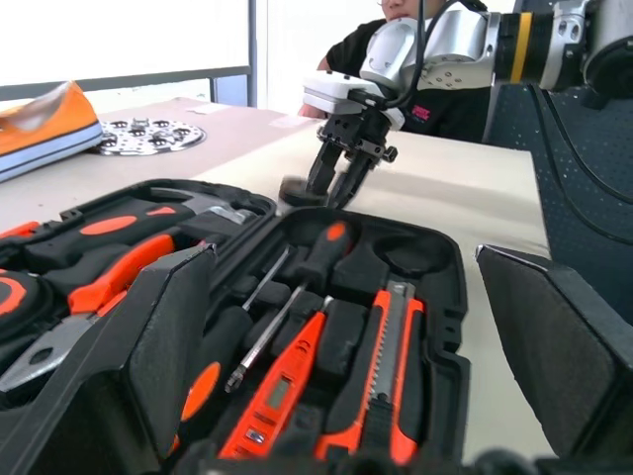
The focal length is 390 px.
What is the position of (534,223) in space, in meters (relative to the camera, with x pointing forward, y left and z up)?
(0.397, -0.227, 0.019)

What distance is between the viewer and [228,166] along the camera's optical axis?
492 mm

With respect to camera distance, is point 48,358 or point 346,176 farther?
point 346,176

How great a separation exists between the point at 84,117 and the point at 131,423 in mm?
546

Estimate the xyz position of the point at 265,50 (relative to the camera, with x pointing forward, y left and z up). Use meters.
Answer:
(1.333, 0.168, 0.658)

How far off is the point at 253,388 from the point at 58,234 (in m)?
0.181

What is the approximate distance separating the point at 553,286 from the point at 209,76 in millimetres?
1281

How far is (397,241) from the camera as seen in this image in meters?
0.300

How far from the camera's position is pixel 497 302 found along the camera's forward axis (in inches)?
3.65

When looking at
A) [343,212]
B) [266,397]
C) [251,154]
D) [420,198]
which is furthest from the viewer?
[251,154]

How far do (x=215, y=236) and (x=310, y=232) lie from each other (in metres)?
0.076

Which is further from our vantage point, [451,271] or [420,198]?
[420,198]

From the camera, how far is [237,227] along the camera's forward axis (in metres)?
0.294

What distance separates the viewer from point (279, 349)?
7.65 inches

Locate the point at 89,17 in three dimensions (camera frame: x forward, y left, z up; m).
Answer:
(0.814, 0.477, 0.477)

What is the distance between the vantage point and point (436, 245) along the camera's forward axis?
0.955ft

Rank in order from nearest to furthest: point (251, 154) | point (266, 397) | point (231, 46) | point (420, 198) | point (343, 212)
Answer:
1. point (266, 397)
2. point (343, 212)
3. point (420, 198)
4. point (251, 154)
5. point (231, 46)

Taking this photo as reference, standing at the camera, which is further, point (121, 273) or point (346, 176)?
point (346, 176)

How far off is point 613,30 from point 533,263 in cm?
28.7

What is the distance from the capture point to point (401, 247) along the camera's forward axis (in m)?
0.297

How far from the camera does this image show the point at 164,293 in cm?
7.0

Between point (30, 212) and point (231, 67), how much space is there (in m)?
1.075

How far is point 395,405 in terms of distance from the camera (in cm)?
16.7
